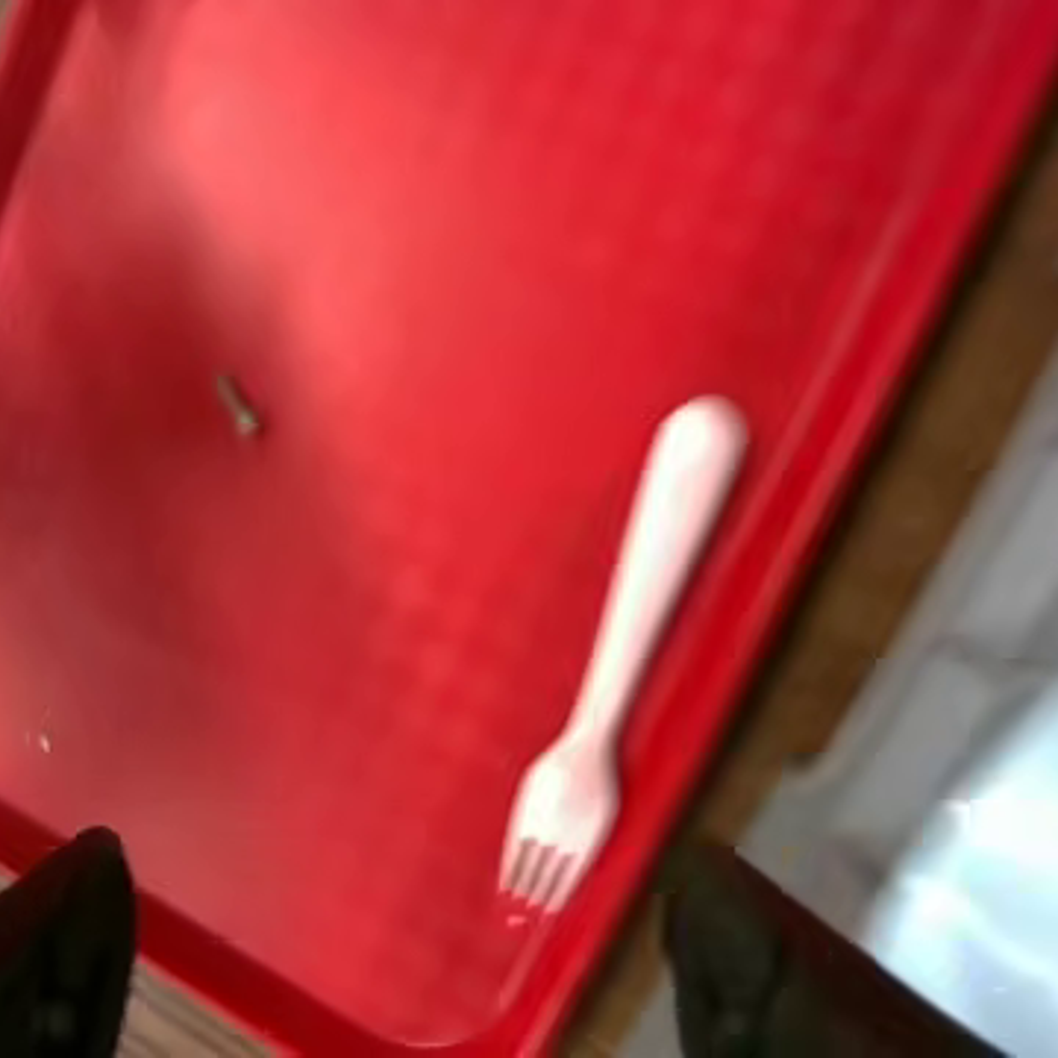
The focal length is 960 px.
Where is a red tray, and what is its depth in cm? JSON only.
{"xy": [204, 706], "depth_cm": 31.9}
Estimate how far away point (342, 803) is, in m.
0.31
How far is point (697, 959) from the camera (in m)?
0.08
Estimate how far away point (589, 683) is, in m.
0.28
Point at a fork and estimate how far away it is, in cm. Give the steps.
Position in the image: (627, 662)
Edge pixels: (530, 906), (710, 399)
Span in pixels = √((710 − 530)² + (906 − 399)²) = 538 px
Real span ≈ 15.8 cm
Distance from the camera = focal length × real span / span in pixels = 960 × 15.8 / 538 = 28.2 cm
